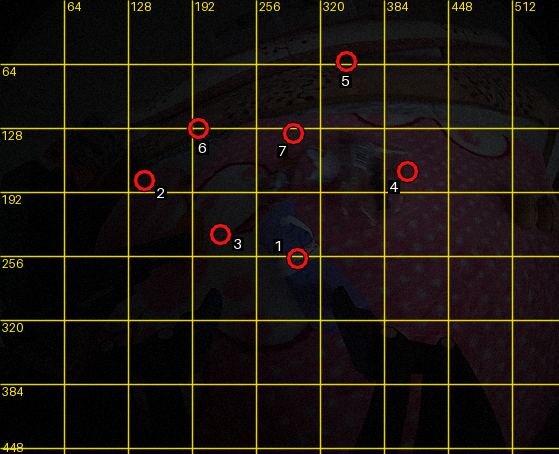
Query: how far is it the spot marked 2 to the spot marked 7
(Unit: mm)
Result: 319 mm
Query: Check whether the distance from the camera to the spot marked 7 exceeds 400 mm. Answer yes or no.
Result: no
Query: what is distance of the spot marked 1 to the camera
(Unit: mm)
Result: 133 mm
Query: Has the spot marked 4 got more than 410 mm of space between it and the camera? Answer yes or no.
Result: no
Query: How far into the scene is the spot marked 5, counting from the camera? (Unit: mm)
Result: 451 mm
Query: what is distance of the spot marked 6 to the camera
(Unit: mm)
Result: 540 mm
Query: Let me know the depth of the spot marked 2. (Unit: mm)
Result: 379 mm
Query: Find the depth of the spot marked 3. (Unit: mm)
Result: 228 mm
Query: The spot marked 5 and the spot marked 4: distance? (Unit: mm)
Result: 527 mm
